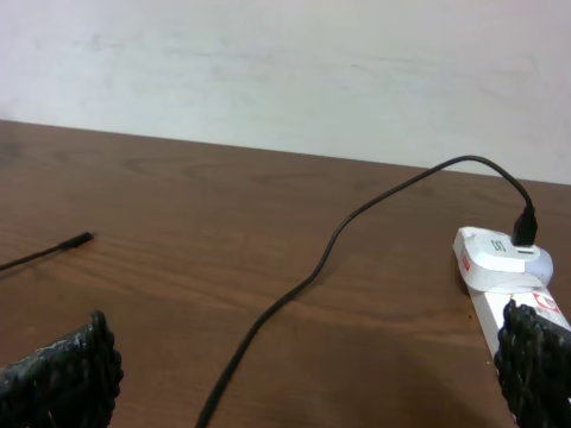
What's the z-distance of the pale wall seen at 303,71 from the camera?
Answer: 55 centimeters
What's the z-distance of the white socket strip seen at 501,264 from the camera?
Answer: 31 centimeters
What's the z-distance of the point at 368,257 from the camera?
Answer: 40 centimeters
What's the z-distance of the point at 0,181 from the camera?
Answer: 51 centimeters
